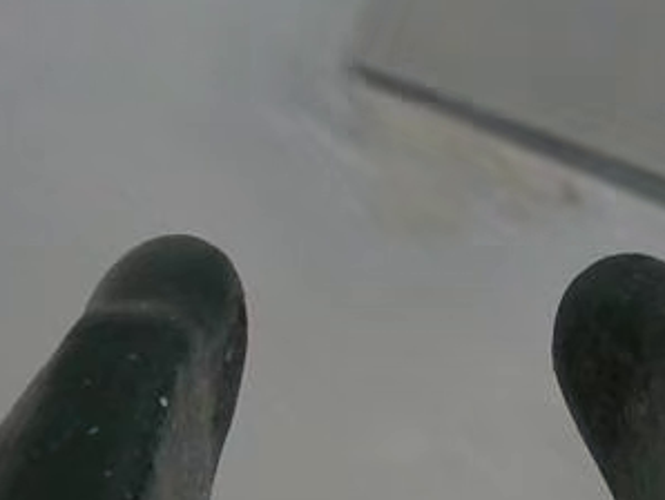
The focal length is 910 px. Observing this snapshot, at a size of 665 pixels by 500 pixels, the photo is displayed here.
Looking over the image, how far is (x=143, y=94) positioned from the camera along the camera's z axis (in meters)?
0.29

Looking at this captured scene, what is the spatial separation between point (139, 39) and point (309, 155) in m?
0.06

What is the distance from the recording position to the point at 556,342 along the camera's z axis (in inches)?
4.10

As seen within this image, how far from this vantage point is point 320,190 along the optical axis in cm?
29.7

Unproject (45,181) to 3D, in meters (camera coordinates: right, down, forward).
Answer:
(-0.097, -0.023, 0.309)

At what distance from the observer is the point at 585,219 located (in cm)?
29.1

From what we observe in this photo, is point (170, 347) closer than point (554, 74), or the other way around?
point (170, 347)

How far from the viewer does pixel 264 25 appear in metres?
0.27

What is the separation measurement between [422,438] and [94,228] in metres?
0.14

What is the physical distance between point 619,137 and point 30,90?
7.35 inches

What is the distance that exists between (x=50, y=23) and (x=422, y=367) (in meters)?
0.17

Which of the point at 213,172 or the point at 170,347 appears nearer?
the point at 170,347

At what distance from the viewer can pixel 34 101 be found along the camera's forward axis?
294 millimetres

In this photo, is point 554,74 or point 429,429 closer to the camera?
point 554,74

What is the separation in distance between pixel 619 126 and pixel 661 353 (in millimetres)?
206

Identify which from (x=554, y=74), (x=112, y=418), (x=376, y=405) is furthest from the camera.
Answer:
(x=376, y=405)

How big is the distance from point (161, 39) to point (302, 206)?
0.230ft

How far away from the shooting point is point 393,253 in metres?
0.31

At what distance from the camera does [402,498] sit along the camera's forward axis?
0.36 m

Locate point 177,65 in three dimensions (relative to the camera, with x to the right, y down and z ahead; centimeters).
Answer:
(-4.8, -5.7, 28.1)

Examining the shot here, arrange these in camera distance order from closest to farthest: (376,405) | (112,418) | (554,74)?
(112,418), (554,74), (376,405)

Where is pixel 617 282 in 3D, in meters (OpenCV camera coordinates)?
(0.030, 0.003, 0.095)

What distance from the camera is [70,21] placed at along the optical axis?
0.28 m
